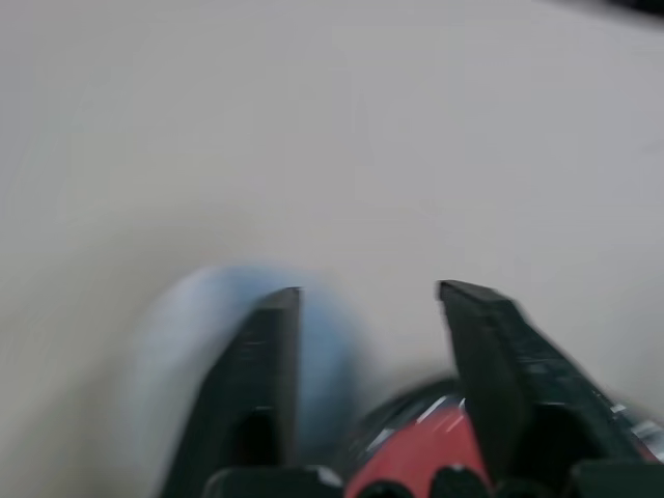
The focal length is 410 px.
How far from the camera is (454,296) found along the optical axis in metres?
0.098

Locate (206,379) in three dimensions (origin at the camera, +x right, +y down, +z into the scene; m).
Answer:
(-0.021, 0.021, 0.068)

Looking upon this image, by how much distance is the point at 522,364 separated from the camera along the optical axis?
6.7 centimetres

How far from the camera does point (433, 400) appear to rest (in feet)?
0.494

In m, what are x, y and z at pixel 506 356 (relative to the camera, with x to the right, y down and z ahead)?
(0.029, 0.018, 0.069)

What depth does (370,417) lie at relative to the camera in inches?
5.96

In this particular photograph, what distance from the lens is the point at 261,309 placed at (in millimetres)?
85

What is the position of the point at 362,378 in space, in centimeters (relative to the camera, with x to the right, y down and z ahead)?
(1.2, 5.0, 16.1)

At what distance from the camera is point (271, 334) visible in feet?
0.247

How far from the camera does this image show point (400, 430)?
0.146 metres

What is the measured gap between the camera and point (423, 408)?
0.149 metres

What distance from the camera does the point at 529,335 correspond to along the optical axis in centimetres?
7.2
